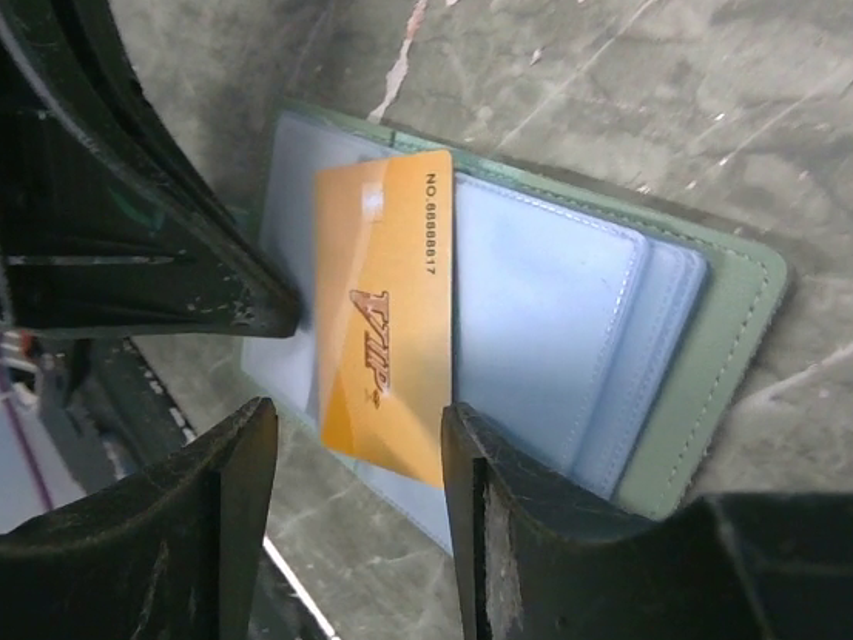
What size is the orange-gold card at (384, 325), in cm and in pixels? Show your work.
Actual size ≈ 8.4 cm
Endpoints: (384, 161), (384, 466)
Size in pixels = 466 - 161 = 305 px
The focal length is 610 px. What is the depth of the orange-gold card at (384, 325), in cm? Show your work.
Depth = focal length · actual size / size in pixels = 610 · 8.4 / 305 = 16.8 cm
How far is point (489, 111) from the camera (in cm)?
14.9
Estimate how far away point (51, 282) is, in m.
0.173
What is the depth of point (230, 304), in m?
0.181
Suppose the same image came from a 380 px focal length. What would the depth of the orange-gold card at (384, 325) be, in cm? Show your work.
Depth = focal length · actual size / size in pixels = 380 · 8.4 / 305 = 10.5 cm
